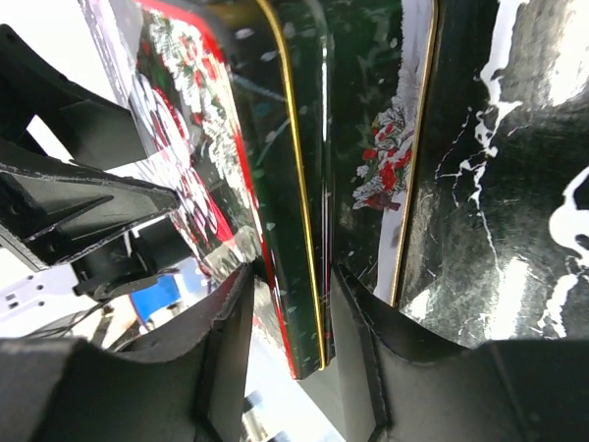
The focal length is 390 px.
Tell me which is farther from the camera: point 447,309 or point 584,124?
point 447,309

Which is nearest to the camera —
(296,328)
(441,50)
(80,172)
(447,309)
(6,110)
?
(441,50)

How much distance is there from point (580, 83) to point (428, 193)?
6.3cm

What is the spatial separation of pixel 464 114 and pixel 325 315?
87 mm

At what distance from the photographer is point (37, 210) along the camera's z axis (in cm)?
20.7

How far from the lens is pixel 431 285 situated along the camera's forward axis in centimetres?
16.9

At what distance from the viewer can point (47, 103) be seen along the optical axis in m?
0.236

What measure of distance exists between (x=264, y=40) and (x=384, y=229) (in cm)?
9.0

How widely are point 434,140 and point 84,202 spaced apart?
181 millimetres

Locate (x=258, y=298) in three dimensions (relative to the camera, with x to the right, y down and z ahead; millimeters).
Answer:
(-15, 31, 158)

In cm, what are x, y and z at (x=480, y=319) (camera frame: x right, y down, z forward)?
(7.4, 3.9, 15.3)

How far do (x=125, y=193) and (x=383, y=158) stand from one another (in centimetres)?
14.9

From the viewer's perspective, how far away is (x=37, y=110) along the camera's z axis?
0.781 feet

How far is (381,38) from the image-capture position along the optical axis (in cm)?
9.6

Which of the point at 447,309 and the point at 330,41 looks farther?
the point at 447,309

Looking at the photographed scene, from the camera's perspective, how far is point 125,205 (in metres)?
0.215

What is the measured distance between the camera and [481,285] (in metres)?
0.145

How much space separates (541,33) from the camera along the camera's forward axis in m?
0.094

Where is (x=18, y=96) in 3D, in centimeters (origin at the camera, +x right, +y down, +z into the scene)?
(-16.7, -7.5, 23.0)

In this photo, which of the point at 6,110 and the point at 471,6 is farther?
the point at 6,110

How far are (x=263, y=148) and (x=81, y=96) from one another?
199 mm

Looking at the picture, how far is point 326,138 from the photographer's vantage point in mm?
103

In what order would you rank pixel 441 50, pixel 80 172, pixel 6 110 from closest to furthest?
pixel 441 50, pixel 80 172, pixel 6 110
